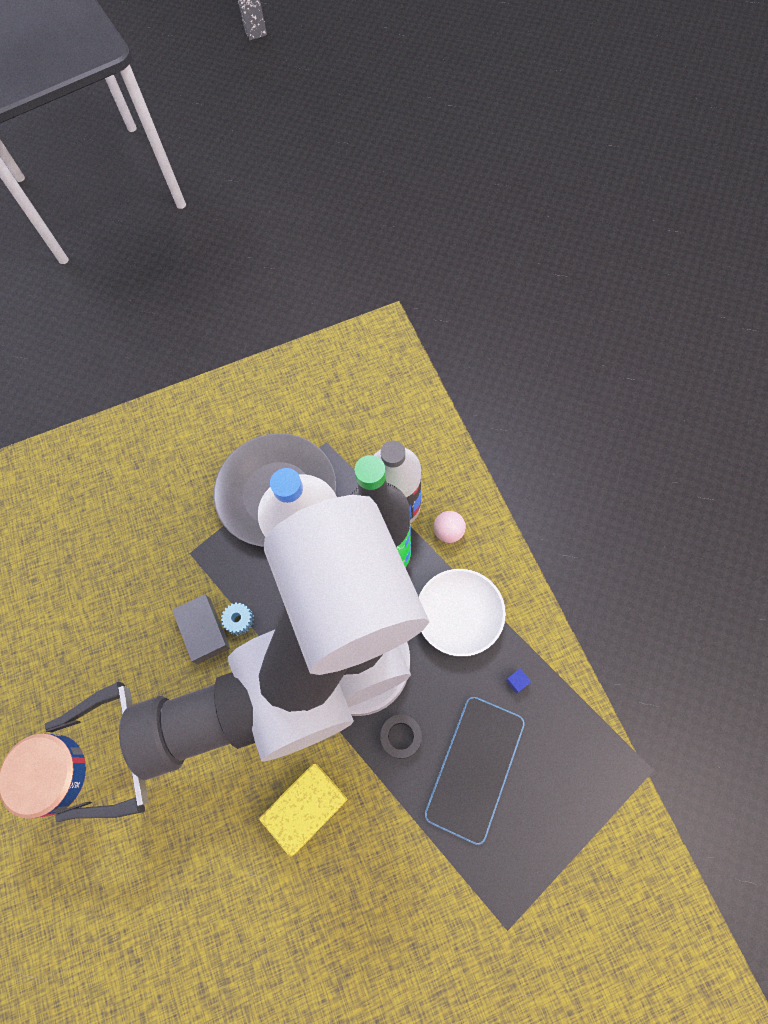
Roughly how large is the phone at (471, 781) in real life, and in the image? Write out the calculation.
Real size ≈ 15.8 cm
Edge pixels: (452, 833), (499, 707)
Size in the image = √((499 - 452)² + (833 - 707)²) = 134 px
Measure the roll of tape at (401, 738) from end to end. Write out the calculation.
Real size ≈ 5.1 cm
Edge pixels: (401, 715), (401, 758)
Size in the image = 758 - 715 = 43 px
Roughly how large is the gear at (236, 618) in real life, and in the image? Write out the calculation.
Real size ≈ 4.3 cm
Edge pixels: (226, 608), (248, 630)
Size in the image = √((248 - 226)² + (630 - 608)²) = 31 px
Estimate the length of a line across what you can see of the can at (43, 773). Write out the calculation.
Real size ≈ 8.3 cm
Edge pixels: (43, 734), (43, 816)
Size in the image = 816 - 734 = 82 px
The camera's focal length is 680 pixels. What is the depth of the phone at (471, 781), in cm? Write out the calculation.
Distance = focal length · real size / size in the image = 680 · 15.8 / 134 = 80.2 cm
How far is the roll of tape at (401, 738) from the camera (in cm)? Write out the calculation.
Distance = focal length · real size / size in the image = 680 · 5.1 / 43 = 80.7 cm
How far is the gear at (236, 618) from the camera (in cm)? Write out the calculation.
Distance = focal length · real size / size in the image = 680 · 4.3 / 31 = 94.3 cm
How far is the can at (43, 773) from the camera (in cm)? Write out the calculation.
Distance = focal length · real size / size in the image = 680 · 8.3 / 82 = 68.8 cm
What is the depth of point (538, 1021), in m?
0.752
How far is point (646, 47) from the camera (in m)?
2.203
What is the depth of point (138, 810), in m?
0.714
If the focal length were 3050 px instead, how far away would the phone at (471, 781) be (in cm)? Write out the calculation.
Distance = focal length · real size / size in the image = 3050 · 15.8 / 134 = 359.6 cm
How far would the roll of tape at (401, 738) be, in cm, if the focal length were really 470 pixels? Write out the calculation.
Distance = focal length · real size / size in the image = 470 · 5.1 / 43 = 55.7 cm
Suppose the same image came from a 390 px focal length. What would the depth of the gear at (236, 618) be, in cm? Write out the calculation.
Distance = focal length · real size / size in the image = 390 · 4.3 / 31 = 54.1 cm
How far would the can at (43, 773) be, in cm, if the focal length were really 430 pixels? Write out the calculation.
Distance = focal length · real size / size in the image = 430 · 8.3 / 82 = 43.5 cm
